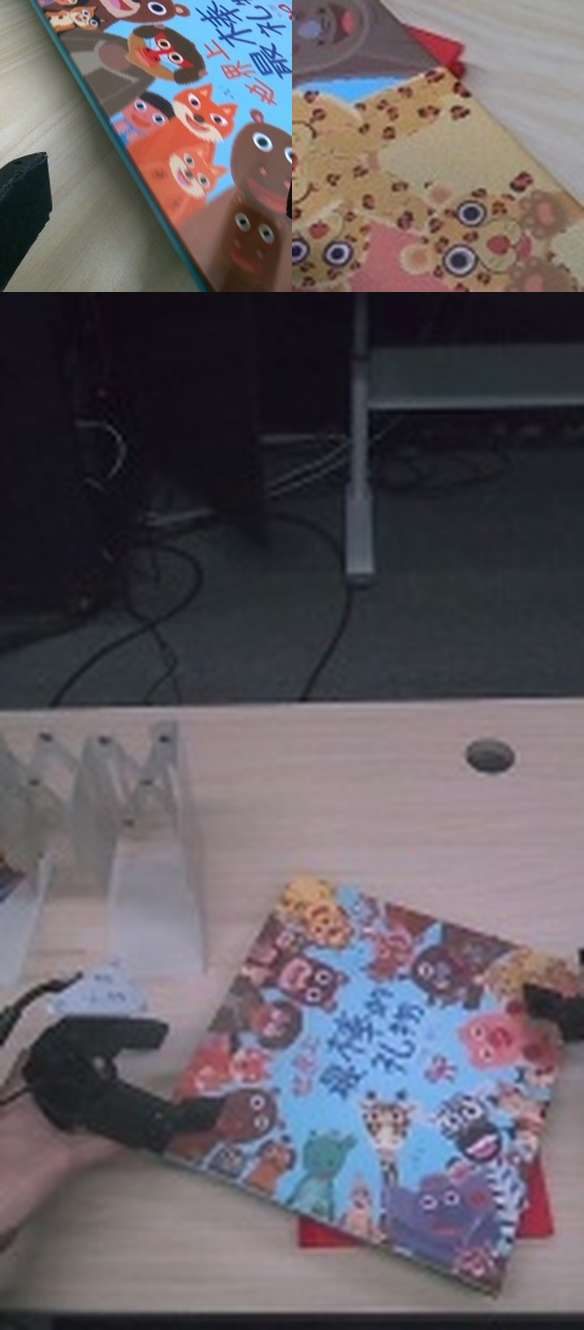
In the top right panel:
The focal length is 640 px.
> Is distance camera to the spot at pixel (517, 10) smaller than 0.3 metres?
yes
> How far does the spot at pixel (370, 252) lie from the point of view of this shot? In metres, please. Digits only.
0.103
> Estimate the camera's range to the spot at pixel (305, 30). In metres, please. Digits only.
0.155
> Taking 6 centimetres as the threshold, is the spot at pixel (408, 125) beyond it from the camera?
yes
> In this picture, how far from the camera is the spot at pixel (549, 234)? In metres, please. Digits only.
0.101
